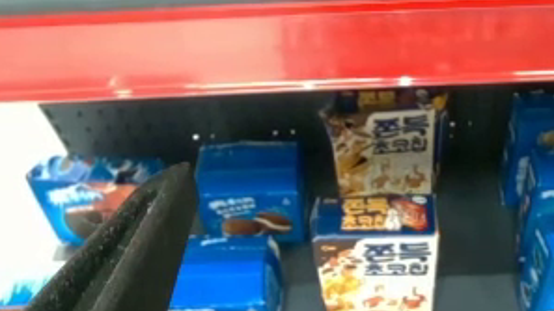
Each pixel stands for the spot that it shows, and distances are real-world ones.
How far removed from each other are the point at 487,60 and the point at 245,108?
0.48 meters

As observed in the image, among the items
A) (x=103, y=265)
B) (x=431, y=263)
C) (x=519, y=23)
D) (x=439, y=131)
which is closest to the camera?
(x=103, y=265)

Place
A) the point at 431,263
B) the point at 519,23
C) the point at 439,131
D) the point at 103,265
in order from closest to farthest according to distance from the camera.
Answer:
1. the point at 103,265
2. the point at 519,23
3. the point at 431,263
4. the point at 439,131

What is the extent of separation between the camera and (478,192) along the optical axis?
2.228ft

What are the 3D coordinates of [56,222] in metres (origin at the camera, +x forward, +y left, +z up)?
(0.710, 0.234, -0.075)

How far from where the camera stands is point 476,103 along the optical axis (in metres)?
0.69

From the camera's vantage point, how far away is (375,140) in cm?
60.4

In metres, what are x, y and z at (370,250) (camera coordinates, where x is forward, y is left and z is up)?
(0.493, -0.078, -0.078)

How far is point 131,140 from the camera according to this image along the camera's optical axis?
807 mm

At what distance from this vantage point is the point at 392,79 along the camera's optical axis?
293 mm

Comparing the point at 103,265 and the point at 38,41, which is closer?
the point at 103,265

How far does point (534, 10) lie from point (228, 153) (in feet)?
1.43

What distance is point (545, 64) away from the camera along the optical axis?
27.9cm

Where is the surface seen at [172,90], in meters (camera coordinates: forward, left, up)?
(0.309, 0.047, 0.030)

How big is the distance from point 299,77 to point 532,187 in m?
0.34

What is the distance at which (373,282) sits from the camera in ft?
1.72

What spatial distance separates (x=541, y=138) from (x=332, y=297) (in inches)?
10.62

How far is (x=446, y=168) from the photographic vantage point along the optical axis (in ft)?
2.33

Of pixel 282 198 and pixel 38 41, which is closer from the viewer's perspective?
pixel 38 41

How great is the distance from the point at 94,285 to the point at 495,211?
2.048 feet

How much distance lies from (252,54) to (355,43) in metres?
0.05

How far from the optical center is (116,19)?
0.966 ft

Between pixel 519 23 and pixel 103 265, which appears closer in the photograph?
pixel 103 265
